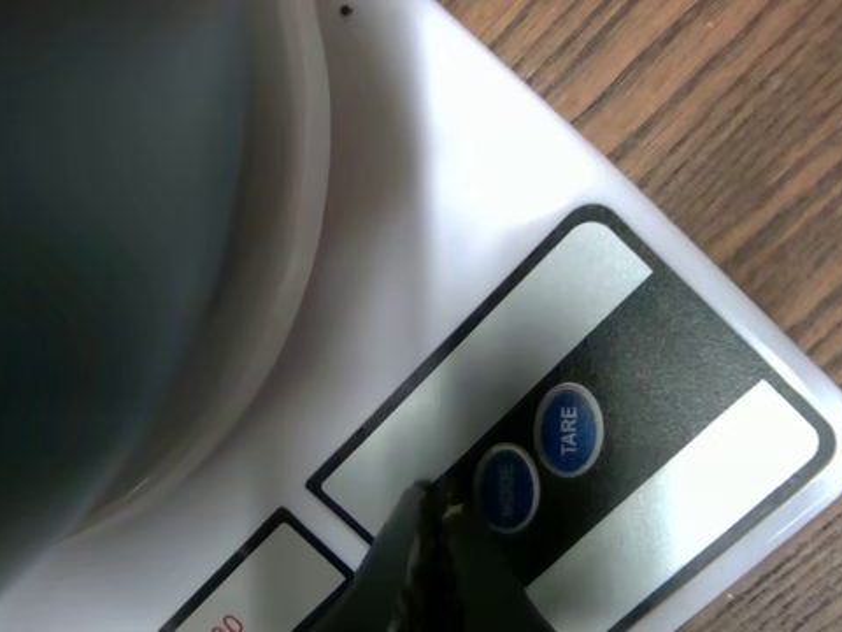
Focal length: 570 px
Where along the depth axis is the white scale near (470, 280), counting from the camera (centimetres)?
9 cm
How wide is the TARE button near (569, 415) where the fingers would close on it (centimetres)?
1 cm
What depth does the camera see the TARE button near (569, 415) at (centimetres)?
9 cm
